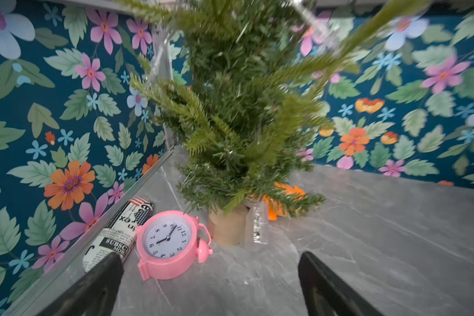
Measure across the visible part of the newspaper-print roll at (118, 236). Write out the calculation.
True size ≈ 6.3 cm
Edges: (104, 226), (132, 247)
Size in pixels = √((132 - 104)² + (247 - 226)²) = 35 px
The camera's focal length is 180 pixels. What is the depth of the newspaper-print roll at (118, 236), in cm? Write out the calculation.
Depth = focal length × true size / size in pixels = 180 × 6.3 / 35 = 32.4 cm
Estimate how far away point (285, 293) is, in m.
0.279
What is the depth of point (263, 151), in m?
0.162
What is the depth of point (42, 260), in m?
0.345
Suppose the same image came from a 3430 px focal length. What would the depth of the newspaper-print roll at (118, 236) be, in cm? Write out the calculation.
Depth = focal length × true size / size in pixels = 3430 × 6.3 / 35 = 617.4 cm
